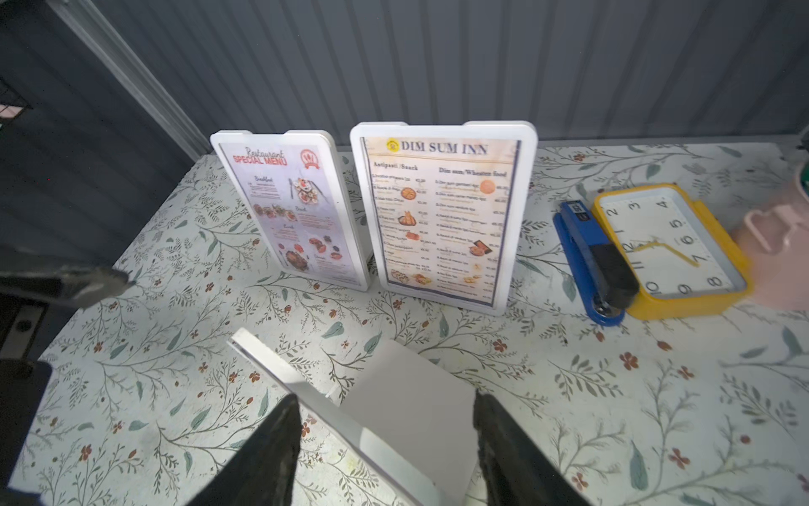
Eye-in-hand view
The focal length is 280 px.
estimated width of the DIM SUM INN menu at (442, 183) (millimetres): 141
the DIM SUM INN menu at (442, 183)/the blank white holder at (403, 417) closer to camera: DIM SUM INN menu
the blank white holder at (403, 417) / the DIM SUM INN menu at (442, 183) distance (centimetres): 24.6
